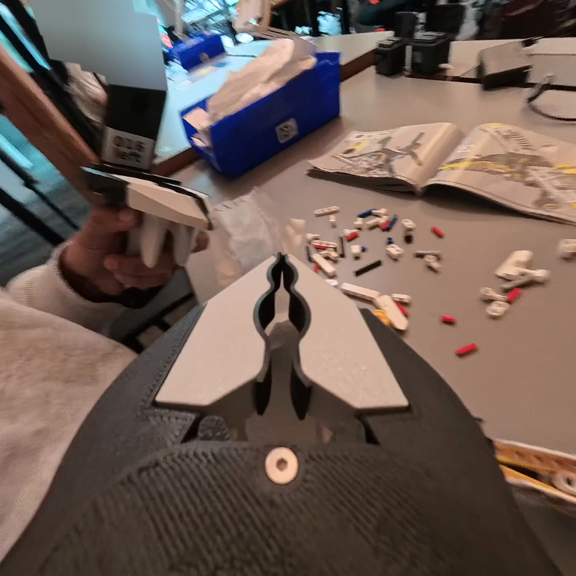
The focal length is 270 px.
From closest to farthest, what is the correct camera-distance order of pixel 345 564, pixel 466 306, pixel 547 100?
pixel 345 564 → pixel 466 306 → pixel 547 100

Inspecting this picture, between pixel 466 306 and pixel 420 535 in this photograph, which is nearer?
pixel 420 535

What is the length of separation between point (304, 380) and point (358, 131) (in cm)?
53.1

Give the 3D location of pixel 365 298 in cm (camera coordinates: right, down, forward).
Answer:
(7.5, 1.0, 26.5)

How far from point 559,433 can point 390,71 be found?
71.2 centimetres

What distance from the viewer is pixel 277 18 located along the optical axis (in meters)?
3.218

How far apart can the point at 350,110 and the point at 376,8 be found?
272.8cm

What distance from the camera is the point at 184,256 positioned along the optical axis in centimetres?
21.1

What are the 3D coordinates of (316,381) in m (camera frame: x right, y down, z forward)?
(0.007, 0.024, 0.070)

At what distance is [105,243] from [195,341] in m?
0.209

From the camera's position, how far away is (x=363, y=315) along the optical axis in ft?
0.305

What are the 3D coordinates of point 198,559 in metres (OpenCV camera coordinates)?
(-0.013, 0.040, 0.041)

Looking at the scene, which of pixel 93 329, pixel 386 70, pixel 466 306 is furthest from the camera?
pixel 386 70

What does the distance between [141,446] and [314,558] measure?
3.8cm

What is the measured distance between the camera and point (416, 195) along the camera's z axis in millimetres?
336

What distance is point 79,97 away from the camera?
0.616 m

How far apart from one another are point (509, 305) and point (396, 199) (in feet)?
0.583

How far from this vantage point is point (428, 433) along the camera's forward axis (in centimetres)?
6.0

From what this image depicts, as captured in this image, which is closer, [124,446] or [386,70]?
[124,446]

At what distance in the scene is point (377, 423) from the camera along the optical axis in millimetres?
62

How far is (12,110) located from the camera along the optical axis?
3.979 feet

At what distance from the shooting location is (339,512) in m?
0.046
